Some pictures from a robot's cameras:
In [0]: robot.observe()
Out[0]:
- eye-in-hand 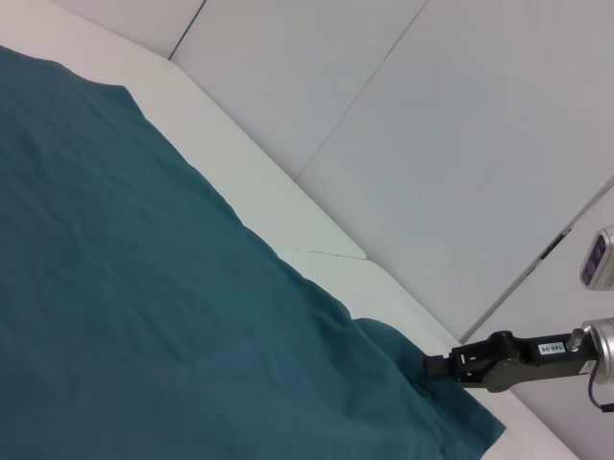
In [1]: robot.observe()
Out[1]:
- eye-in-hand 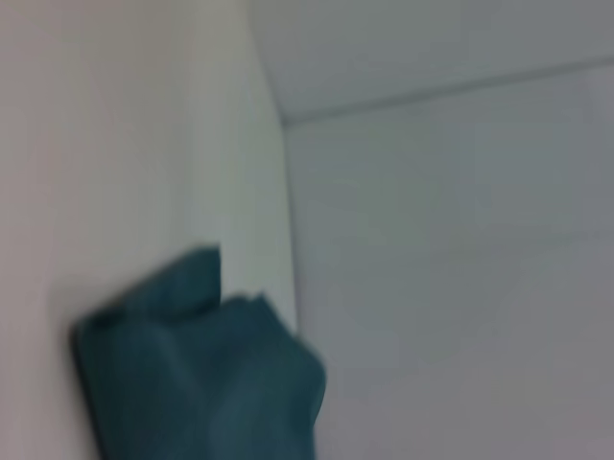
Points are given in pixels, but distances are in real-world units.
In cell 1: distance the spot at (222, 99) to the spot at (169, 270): 34.9 centimetres
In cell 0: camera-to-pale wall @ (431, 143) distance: 86.1 centimetres
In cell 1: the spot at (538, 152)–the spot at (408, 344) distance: 42.5 centimetres
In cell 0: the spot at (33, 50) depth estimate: 67.4 centimetres
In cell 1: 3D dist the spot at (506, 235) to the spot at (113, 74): 75.2 centimetres
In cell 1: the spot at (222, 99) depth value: 69.2 centimetres
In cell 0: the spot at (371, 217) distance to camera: 90.5 centimetres
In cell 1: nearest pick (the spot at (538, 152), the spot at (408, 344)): the spot at (408, 344)
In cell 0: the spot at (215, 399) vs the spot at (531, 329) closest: the spot at (215, 399)
